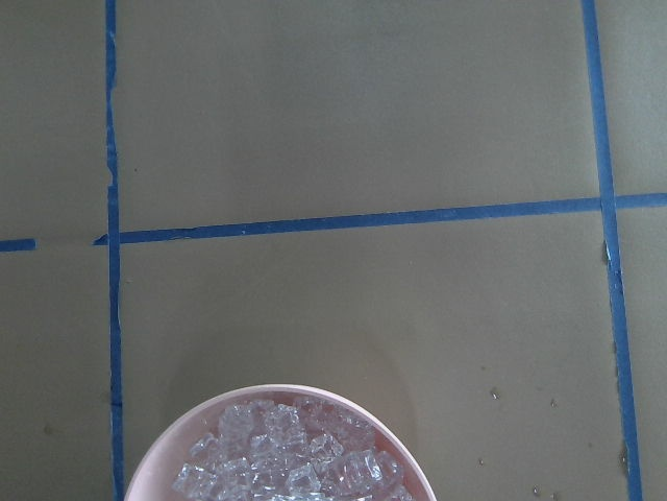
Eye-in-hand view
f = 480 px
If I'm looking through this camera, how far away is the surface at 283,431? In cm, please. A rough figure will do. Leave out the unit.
35

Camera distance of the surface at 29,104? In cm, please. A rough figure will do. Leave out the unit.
43

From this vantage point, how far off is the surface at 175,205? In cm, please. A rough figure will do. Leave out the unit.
41

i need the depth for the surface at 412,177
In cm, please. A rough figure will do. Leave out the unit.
39

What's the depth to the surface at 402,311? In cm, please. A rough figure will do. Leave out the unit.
39

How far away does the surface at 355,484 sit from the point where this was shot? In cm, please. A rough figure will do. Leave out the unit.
33

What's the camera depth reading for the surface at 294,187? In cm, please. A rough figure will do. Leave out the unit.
40

